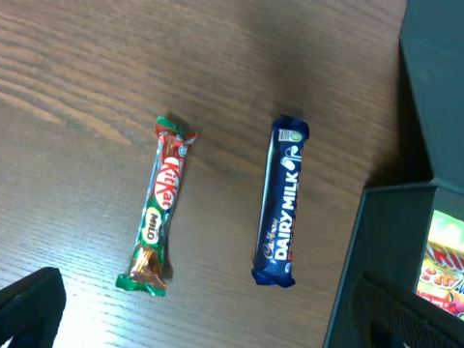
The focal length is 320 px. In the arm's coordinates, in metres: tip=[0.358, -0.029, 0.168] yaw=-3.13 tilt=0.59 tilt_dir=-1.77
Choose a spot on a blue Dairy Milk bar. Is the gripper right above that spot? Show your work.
Blue Dairy Milk bar: pixel (282, 202)
Spot straight below the gripper: (174, 238)
Offset right in the picture ≈ 0.087 m
Offset up in the picture ≈ 0.031 m
Picture right, in the arm's axes = (cos(yaw), sin(yaw)) = (cos(-3.13), sin(-3.13)) = (-1.000, -0.012)
Picture up, in the arm's axes = (-sin(yaw), cos(yaw)) = (0.012, -1.000)
Move = offset right × picture right + offset up × picture up = 0.087 × (-1.000, -0.012) + 0.031 × (0.012, -1.000) = (-0.087, -0.032) m
New position = tip + move = (0.358, -0.029) + (-0.087, -0.032) = (0.271, -0.061) m
Length of the move = √((-0.087)² + (-0.032)²) = 0.093 m
Lined up (within 0.02 m)? 0.093 ≥ 0.02, so no
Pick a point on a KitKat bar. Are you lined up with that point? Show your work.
KitKat bar: pixel (159, 209)
Spot straight below the gripper: (174, 238)
Offset right in the picture ≈ -0.013 m
Offset up in the picture ≈ 0.025 m
Picture right, in the arm's axes = (cos(yaw), sin(yaw)) = (cos(-3.13), sin(-3.13)) = (-1.000, -0.012)
Picture up, in the arm's axes = (-sin(yaw), cos(yaw)) = (0.012, -1.000)
Move = offset right × picture right + offset up × picture up = -0.013 × (-1.000, -0.012) + 0.025 × (0.012, -1.000) = (0.013, -0.025) m
New position = tip + move = (0.358, -0.029) + (0.013, -0.025) = (0.371, -0.054) m
Length of the move = √(0.013² + (-0.025)²) = 0.028 m
Lined up (within 0.02 m)? 0.028 ≥ 0.02, so no
